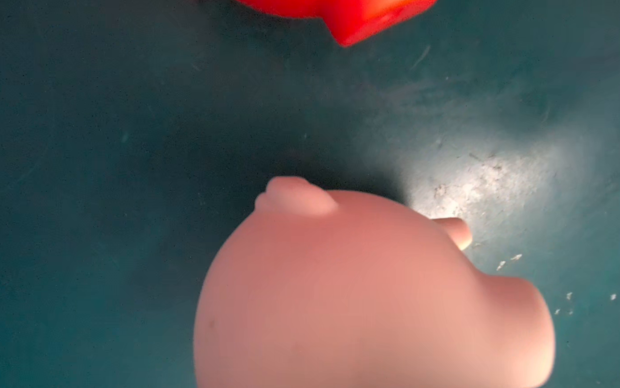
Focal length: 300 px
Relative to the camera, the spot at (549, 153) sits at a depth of 15 centimetres.
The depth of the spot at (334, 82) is 14 centimetres.
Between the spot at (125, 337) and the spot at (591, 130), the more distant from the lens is the spot at (125, 337).
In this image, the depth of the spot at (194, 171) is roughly 14 centimetres.
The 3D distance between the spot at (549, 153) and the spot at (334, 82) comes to 11 centimetres.
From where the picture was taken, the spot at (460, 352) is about 7 centimetres away.
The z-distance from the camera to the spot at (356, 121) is 14 centimetres.
